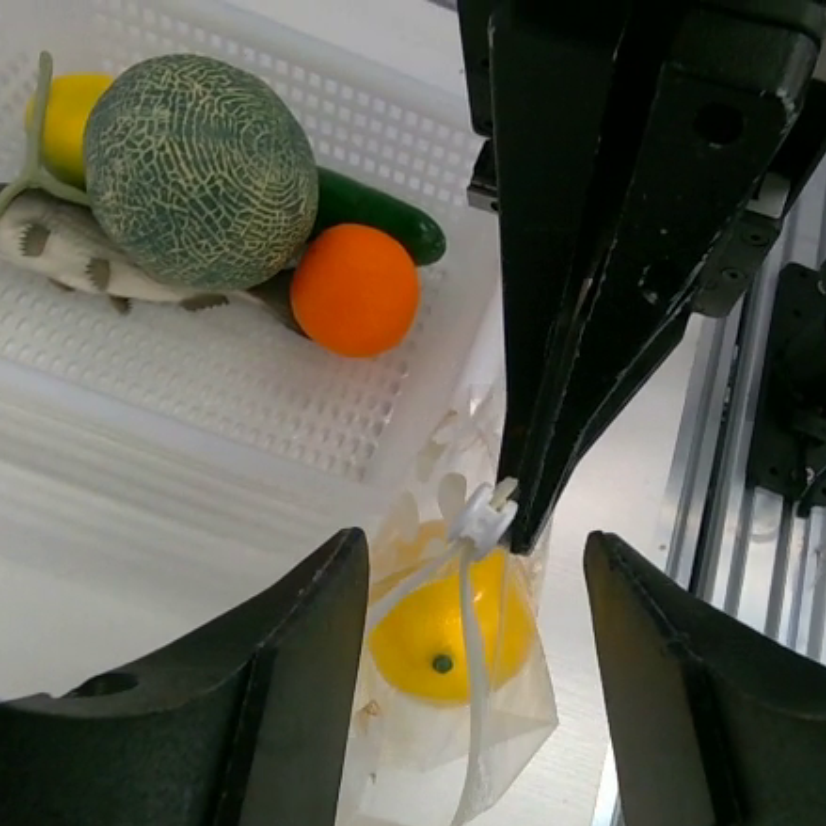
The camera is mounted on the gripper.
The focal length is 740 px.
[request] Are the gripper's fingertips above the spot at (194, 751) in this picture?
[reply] Yes
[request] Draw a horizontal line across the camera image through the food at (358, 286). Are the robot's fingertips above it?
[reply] No
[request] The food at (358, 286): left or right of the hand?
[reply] Left
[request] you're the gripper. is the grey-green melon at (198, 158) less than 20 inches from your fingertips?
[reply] Yes
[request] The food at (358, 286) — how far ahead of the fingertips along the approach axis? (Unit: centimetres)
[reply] Approx. 25.6 centimetres
